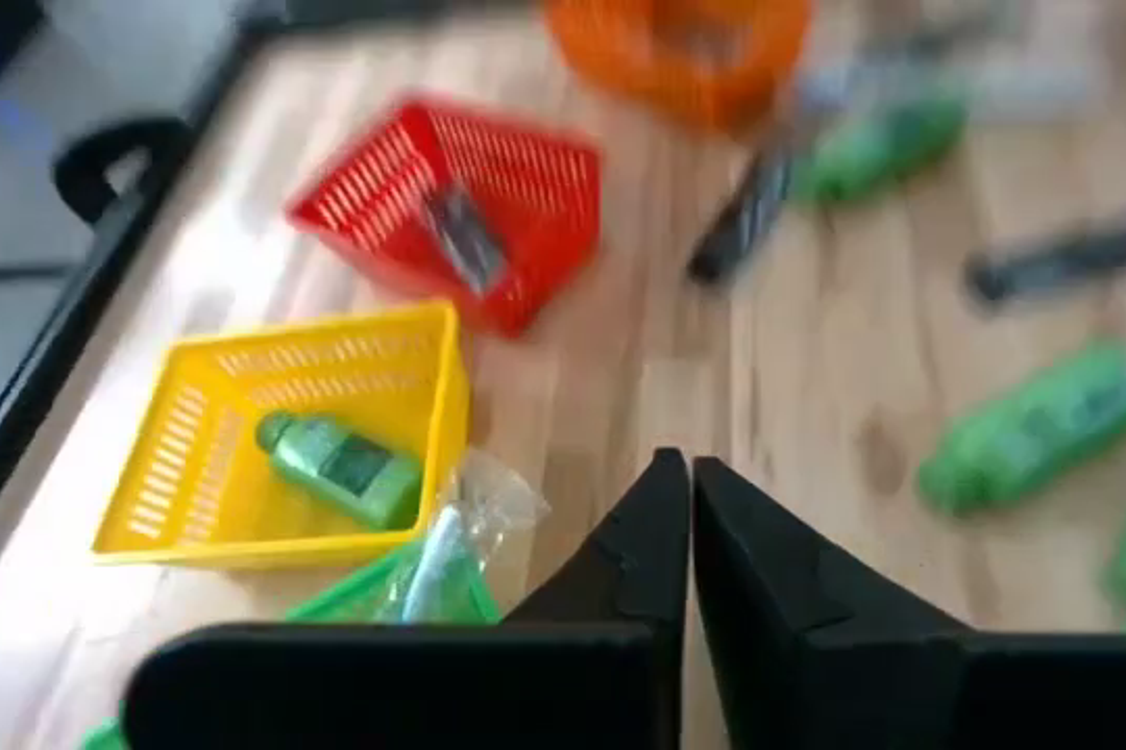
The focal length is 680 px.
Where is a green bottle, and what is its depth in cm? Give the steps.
Position in the image: (357, 476)
Edges: (324, 498), (354, 434)
Apparent size = √((354 - 324)² + (498 - 434)²) = 71 px
Physical size ≈ 3.5 cm
Distance = focal length · physical size / apparent size = 680 · 3.5 / 71 = 33.5 cm
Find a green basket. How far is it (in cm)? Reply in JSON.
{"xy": [349, 603], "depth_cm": 26.4}
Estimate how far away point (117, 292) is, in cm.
53.1
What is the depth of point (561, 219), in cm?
41.3
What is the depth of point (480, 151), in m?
0.468
